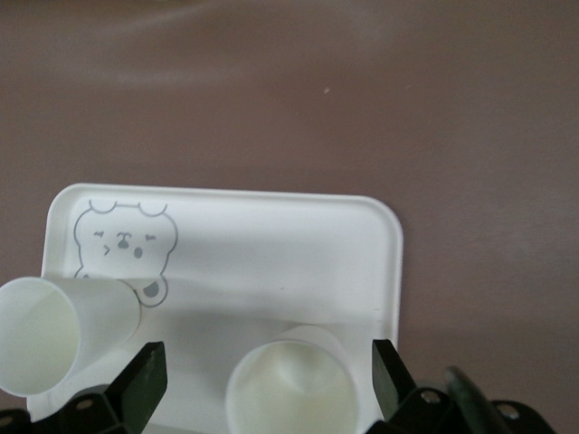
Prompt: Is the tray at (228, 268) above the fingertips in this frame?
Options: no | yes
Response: yes

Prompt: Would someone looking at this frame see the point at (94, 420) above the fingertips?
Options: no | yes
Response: no

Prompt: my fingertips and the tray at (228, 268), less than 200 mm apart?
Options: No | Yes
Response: Yes

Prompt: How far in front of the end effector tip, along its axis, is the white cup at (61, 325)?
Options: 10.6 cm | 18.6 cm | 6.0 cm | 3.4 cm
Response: 10.6 cm

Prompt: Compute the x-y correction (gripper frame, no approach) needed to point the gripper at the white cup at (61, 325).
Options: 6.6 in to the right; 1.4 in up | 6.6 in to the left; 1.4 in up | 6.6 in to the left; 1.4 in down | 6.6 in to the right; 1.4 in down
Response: 6.6 in to the left; 1.4 in down

